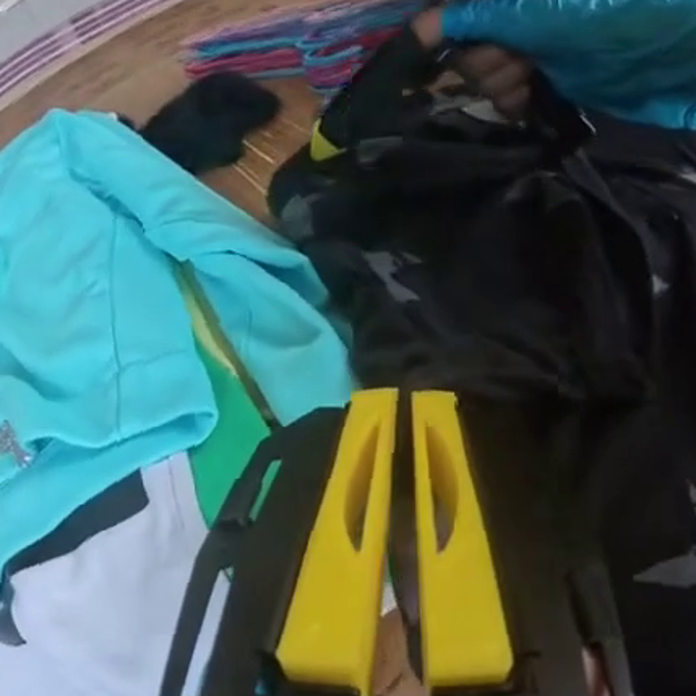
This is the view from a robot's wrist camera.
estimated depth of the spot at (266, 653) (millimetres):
60
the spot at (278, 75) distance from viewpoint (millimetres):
644
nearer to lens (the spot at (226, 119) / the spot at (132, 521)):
spot at (132, 521)
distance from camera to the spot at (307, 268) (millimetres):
297
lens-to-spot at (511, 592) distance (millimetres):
64
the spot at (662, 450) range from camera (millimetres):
189
